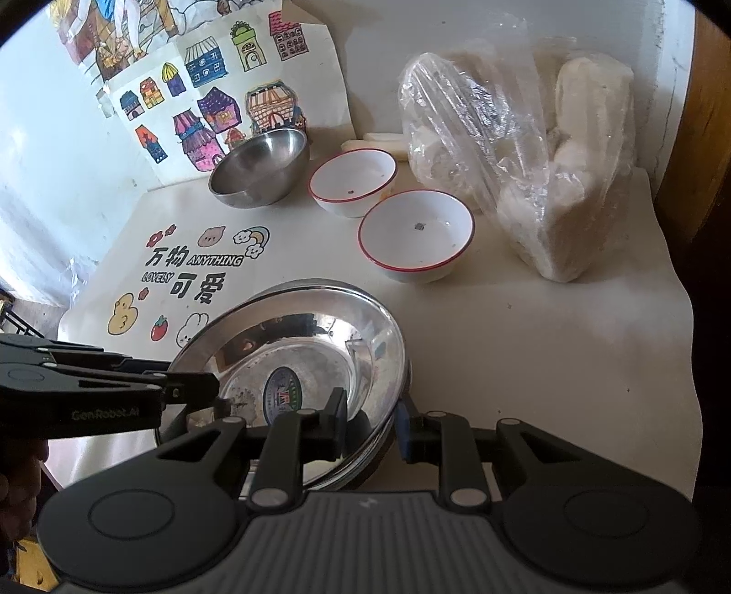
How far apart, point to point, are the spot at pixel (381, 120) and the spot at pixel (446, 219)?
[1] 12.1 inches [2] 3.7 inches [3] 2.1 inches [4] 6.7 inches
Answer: [4] 6.7 inches
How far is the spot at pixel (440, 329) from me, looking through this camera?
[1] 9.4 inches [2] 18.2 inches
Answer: [1] 9.4 inches
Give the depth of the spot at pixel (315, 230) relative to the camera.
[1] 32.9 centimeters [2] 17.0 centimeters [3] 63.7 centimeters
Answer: [1] 32.9 centimeters
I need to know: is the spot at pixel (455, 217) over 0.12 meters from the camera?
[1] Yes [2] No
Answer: [1] Yes
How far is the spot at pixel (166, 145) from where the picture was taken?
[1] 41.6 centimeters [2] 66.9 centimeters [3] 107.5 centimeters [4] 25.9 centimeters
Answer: [1] 41.6 centimeters
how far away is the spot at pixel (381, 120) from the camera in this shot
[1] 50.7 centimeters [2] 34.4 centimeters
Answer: [2] 34.4 centimeters
